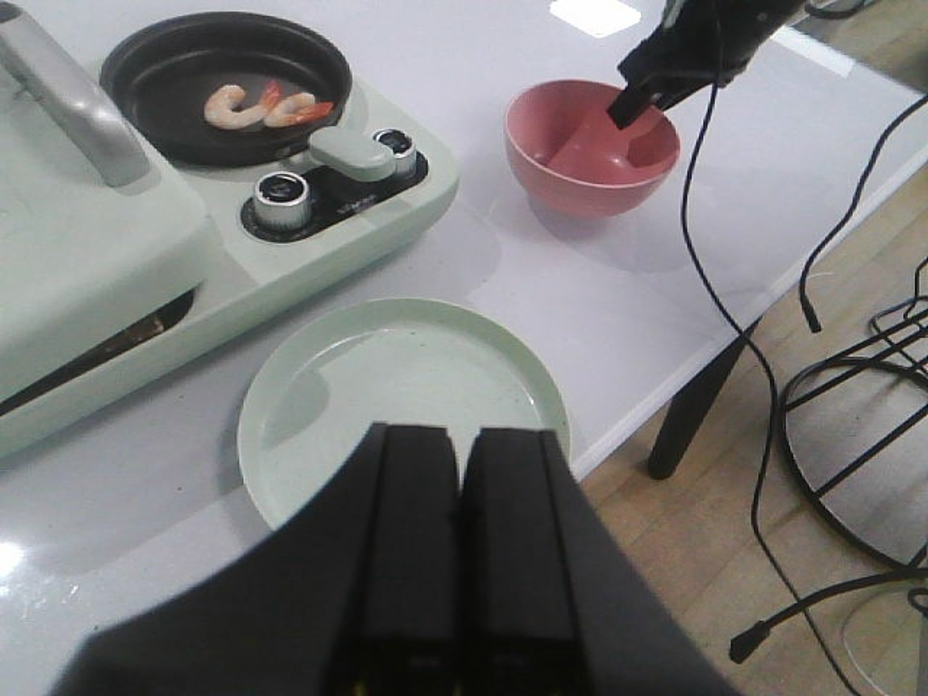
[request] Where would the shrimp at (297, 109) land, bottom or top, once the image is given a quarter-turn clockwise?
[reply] top
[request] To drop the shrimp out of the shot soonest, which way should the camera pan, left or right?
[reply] right
